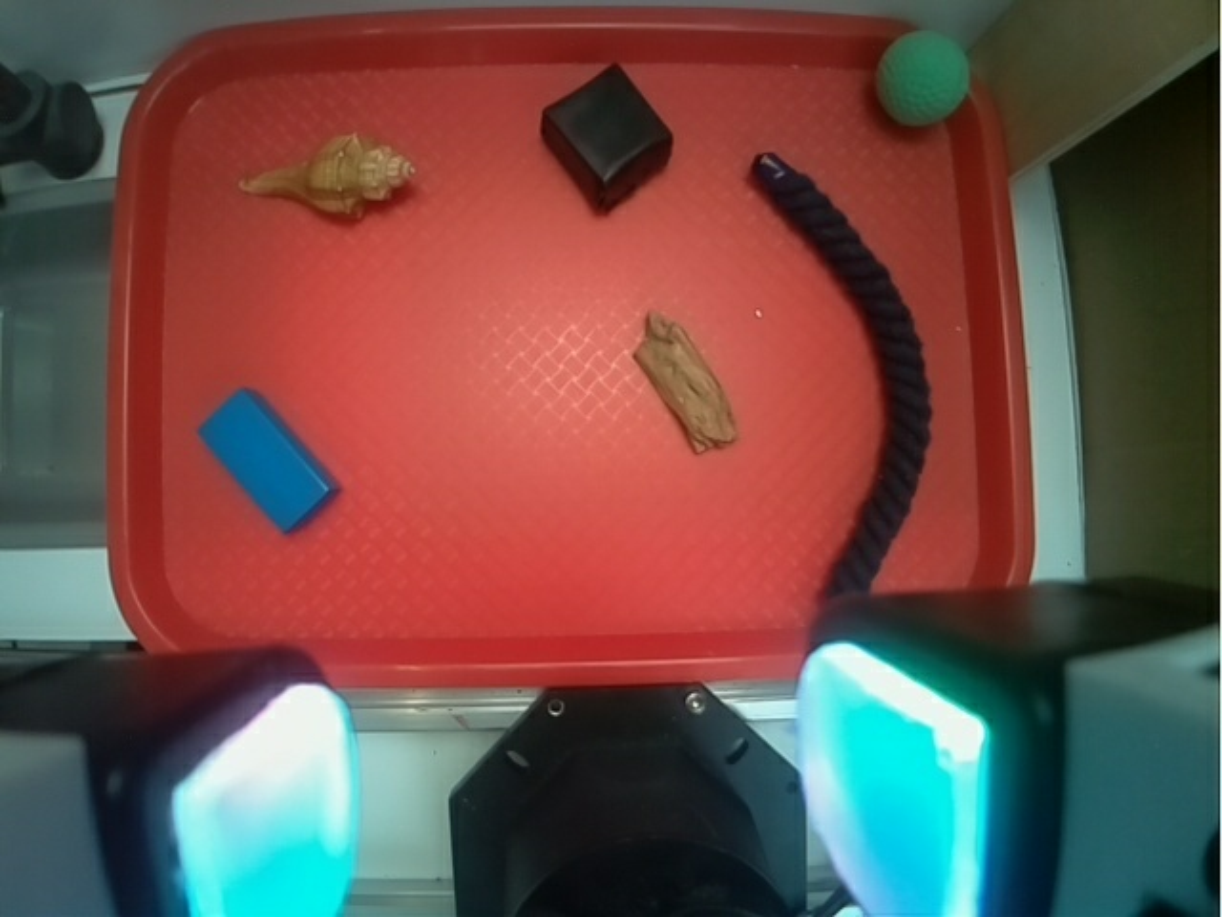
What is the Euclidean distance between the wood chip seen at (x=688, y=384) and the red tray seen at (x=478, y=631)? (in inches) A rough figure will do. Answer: Looks like 6 in.
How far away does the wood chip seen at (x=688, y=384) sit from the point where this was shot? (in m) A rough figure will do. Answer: Roughly 0.27 m.
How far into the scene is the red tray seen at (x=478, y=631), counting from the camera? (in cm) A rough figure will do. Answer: Somewhere near 28 cm.
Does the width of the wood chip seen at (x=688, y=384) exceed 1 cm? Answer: yes
